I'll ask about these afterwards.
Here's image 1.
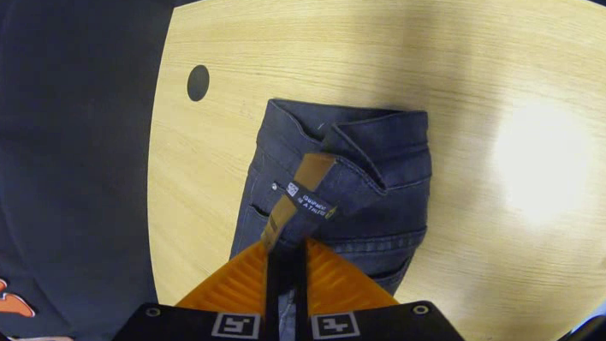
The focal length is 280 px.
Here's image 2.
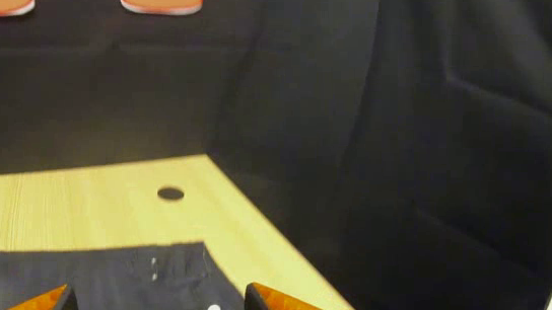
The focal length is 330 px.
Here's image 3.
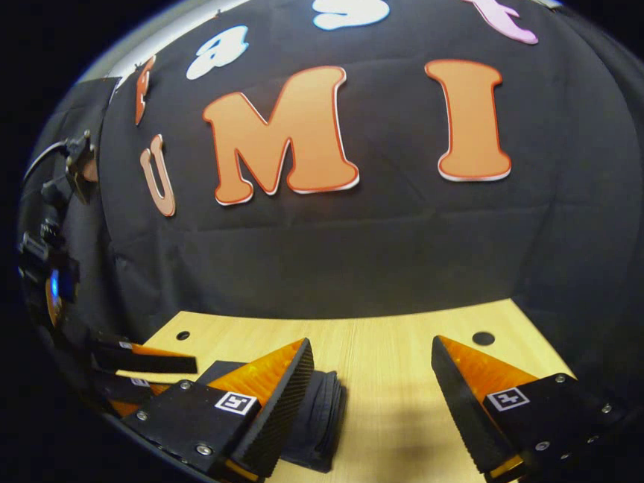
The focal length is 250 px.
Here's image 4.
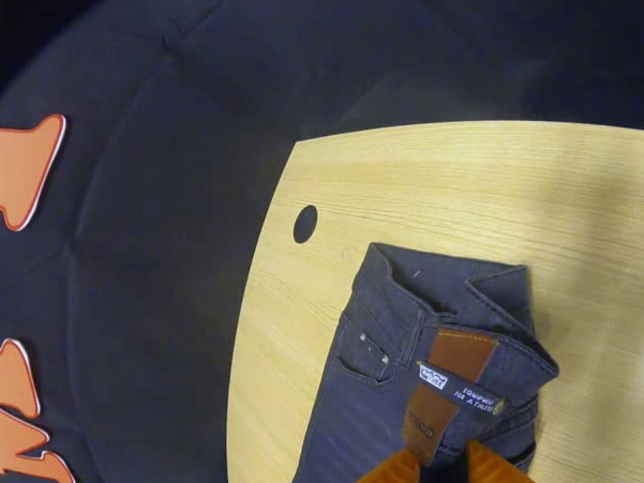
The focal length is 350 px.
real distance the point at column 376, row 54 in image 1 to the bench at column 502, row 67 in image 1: 0.105 m
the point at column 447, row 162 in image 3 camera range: 0.391 m
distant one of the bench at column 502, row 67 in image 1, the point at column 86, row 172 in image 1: the point at column 86, row 172 in image 1
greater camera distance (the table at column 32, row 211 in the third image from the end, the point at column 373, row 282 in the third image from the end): the point at column 373, row 282 in the third image from the end
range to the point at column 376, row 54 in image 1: 0.202 m
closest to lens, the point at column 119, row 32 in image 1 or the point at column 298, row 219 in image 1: the point at column 298, row 219 in image 1
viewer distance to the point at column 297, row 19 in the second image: 0.685 m
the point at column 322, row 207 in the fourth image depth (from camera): 0.434 m
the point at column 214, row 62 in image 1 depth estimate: 0.317 m
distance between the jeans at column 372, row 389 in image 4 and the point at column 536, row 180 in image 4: 0.239 m
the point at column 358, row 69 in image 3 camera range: 0.352 m
